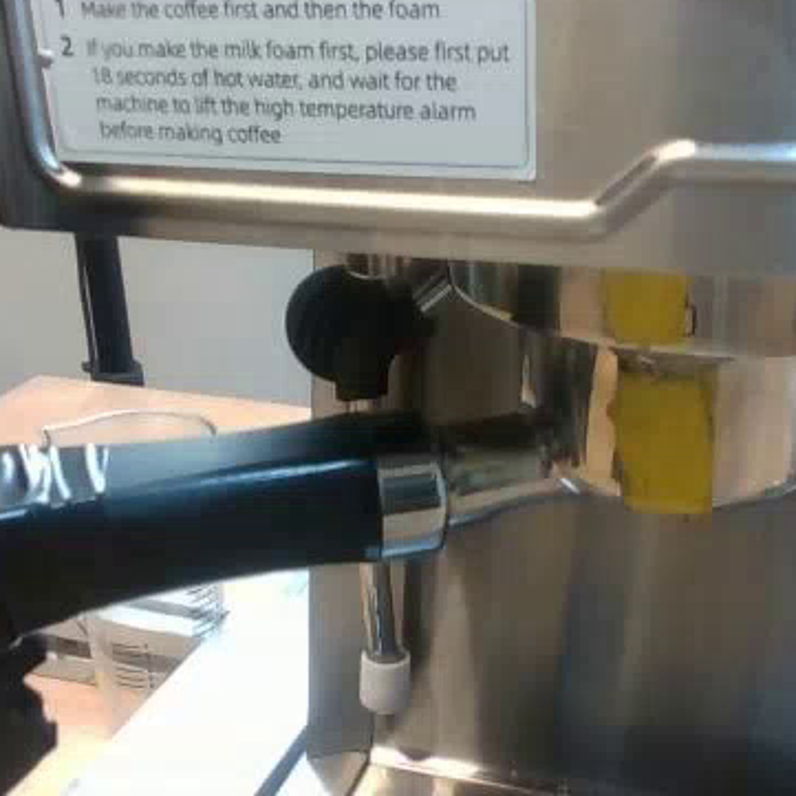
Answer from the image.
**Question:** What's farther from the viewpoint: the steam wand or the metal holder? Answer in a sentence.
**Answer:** Given the steam wand and the metal holder, the farther one from the lens is the steam wand.

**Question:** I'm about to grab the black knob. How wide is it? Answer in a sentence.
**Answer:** From the image, the width of the black knob is estimated at 2.7 centimetres.

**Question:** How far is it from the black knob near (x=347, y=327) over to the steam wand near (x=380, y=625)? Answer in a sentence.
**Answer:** Measured in 3D, the distance from the black knob to the steam wand is 7.9 centimetres.

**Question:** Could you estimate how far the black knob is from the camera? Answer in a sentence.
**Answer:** Relative to the camera, the black knob sits at a depth of 30.1 centimetres.

